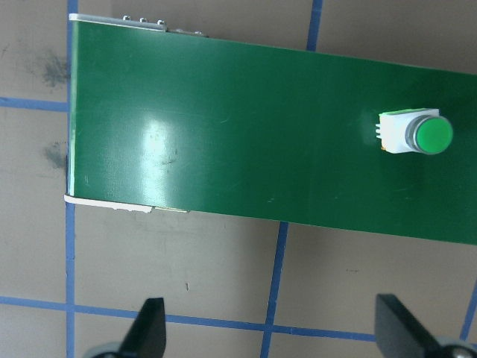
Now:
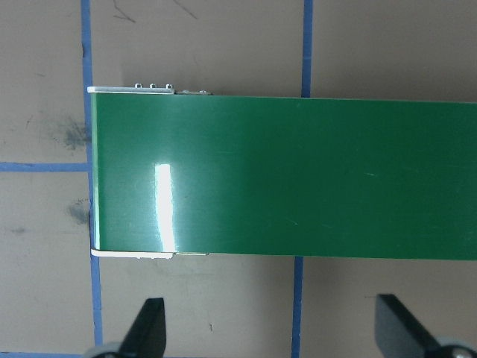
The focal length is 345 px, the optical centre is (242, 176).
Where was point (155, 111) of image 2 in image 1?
[143, 49]
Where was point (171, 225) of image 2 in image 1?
[152, 177]
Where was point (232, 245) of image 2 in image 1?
[215, 204]
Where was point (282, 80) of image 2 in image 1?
[287, 32]
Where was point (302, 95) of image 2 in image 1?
[306, 48]
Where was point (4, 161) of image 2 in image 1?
out of view
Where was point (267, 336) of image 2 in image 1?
[243, 300]
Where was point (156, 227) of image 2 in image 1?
[136, 177]
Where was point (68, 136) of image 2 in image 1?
[47, 70]
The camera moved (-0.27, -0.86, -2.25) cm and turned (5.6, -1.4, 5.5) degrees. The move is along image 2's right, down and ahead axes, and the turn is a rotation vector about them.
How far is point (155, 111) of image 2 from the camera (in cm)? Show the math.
Same point in image 1: (143, 49)
Lens distortion: small
Corrected for the turn = (143, 49) rotated by (-5.6, 1.4, -5.5) degrees = (145, 96)
Parallax in y = 96 - 111 = -15 px
Pixels from centre = 96 - 176 = -80 px
Depth = (focal length * move down - pixels from centre * move ahead) / parallax = (345 * (-0.86) - (-80) * (-2.25)) / (-15) = (-296.7 - 180) / (-15) = -476.7 / (-15) = 31.8 cm
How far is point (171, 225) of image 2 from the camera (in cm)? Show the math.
Same point in image 1: (152, 177)
Lens distortion: small
Corrected for the turn = (152, 177) rotated by (-5.6, 1.4, -5.5) degrees = (163, 219)
Parallax in x = 163 - 171 = -8 px, too small to triangulate
Depth by eye ~ 33.4 cm
